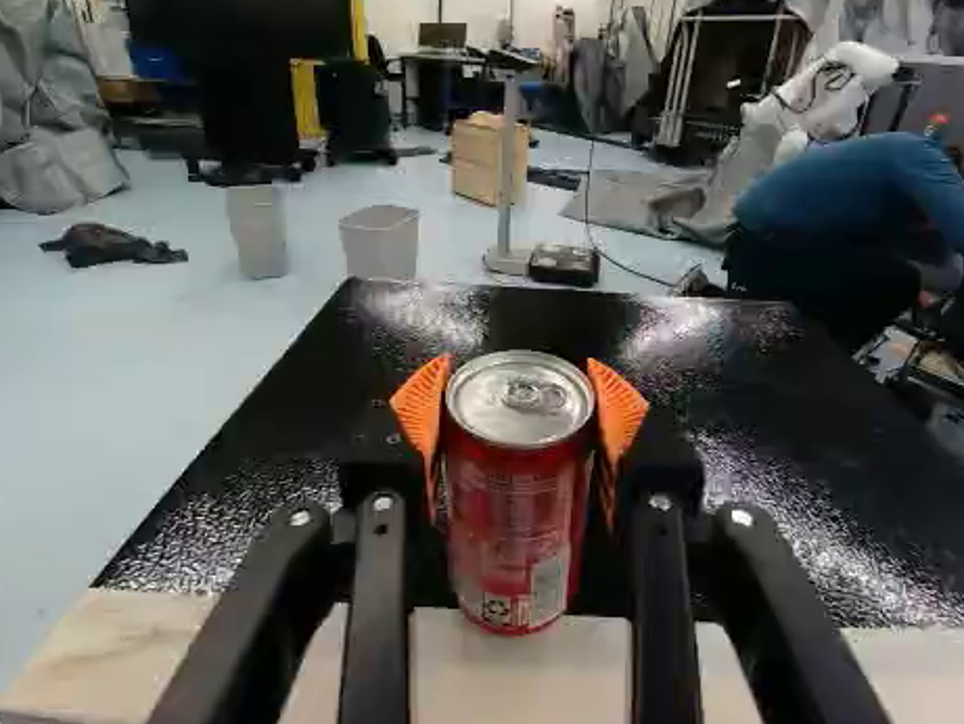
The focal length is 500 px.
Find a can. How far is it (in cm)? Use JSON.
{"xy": [517, 404], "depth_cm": 18.8}
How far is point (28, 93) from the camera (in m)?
2.965
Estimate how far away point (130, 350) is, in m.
1.723
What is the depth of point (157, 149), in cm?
490.9
